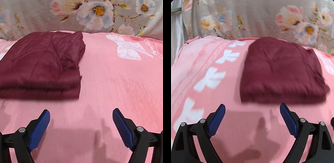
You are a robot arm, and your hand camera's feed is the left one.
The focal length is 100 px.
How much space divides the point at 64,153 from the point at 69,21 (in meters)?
0.57

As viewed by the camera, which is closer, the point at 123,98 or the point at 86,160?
the point at 86,160

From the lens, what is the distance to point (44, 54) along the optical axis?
0.20 m

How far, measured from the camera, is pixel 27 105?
175 mm

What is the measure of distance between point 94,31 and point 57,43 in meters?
0.40

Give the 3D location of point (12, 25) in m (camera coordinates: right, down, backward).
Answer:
(-0.433, -0.355, -0.422)

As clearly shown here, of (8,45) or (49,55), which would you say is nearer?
(49,55)

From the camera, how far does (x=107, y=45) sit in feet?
1.33

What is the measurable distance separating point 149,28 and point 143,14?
0.349 ft

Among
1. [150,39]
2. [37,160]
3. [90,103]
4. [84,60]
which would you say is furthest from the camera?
[150,39]

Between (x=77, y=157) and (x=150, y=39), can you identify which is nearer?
(x=77, y=157)

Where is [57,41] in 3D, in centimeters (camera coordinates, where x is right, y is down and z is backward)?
(-6.6, -10.9, -24.6)

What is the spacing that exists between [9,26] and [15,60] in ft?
1.58

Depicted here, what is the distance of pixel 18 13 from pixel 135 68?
647 mm

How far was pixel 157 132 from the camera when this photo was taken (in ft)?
0.41

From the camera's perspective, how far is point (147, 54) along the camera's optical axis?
0.39 metres

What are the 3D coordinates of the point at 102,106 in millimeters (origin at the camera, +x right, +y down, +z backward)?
(41, 48, -181)

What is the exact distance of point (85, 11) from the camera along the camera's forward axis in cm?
43.1

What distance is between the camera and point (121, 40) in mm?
488

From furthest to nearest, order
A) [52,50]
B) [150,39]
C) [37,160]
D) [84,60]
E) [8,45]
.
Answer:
[150,39]
[8,45]
[84,60]
[52,50]
[37,160]

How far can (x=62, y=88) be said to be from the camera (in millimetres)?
179

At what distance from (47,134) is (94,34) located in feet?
1.78

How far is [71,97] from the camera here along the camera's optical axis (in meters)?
0.18
